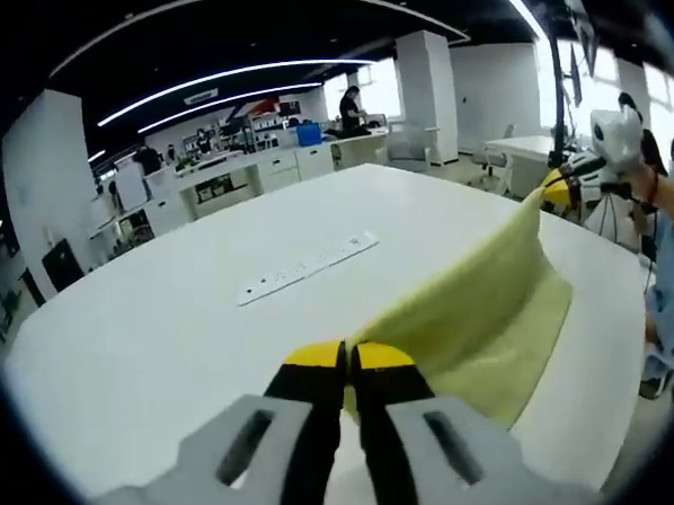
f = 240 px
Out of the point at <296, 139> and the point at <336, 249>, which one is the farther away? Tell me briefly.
The point at <296, 139>, by depth.
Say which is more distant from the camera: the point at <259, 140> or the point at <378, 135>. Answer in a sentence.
The point at <259, 140> is the farther one.
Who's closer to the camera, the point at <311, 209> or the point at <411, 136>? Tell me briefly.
Closer: the point at <311, 209>
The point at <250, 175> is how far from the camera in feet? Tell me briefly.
Close to 7.6 feet.
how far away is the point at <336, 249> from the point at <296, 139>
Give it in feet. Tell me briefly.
Looks like 7.6 feet.
